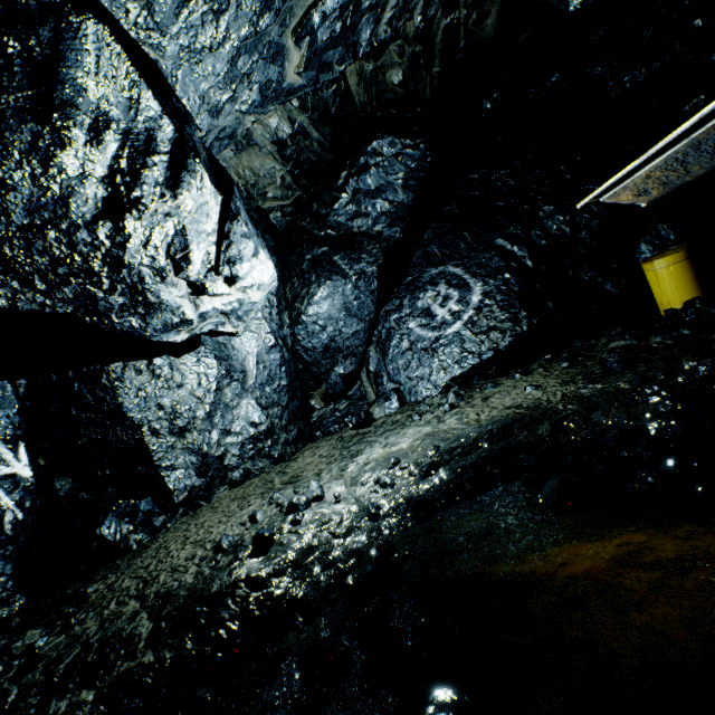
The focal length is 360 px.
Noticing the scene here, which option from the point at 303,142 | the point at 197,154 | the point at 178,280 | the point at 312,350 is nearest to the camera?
the point at 197,154

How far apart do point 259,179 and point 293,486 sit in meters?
6.06

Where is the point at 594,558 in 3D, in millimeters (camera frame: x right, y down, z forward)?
(1700, 1436, 2561)

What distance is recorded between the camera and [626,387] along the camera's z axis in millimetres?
4844

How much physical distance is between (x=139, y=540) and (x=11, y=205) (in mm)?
4959

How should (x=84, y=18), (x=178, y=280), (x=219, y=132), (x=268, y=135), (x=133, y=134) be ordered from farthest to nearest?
(x=268, y=135) → (x=219, y=132) → (x=178, y=280) → (x=133, y=134) → (x=84, y=18)

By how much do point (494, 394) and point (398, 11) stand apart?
610 cm

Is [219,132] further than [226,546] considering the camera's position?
Yes

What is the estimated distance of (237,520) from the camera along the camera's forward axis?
4.99 metres

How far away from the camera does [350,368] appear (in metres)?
9.07

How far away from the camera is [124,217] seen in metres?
2.88

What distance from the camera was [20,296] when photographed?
260cm

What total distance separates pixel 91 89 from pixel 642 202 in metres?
3.71

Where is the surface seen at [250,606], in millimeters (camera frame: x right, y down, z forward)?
(-983, 2291, 3295)

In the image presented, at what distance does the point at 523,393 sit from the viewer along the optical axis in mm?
6145

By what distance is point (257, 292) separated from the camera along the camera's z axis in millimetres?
5266

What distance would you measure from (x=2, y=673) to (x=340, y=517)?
332cm

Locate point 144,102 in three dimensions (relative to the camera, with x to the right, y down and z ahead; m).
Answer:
(-1.57, -1.89, 2.64)

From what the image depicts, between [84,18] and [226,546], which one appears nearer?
[84,18]

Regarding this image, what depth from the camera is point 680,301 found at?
6809 mm

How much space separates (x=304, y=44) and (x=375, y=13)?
1182 millimetres

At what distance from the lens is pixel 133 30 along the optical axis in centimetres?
315

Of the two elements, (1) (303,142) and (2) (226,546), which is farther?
(1) (303,142)
